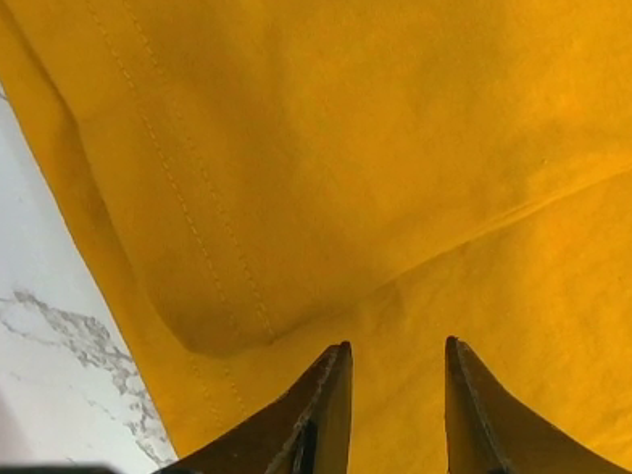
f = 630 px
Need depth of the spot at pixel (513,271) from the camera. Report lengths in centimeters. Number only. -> 16.6
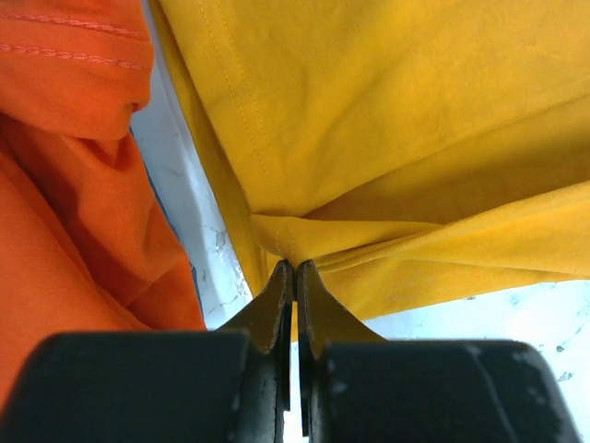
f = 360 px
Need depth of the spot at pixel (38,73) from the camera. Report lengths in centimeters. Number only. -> 9.4
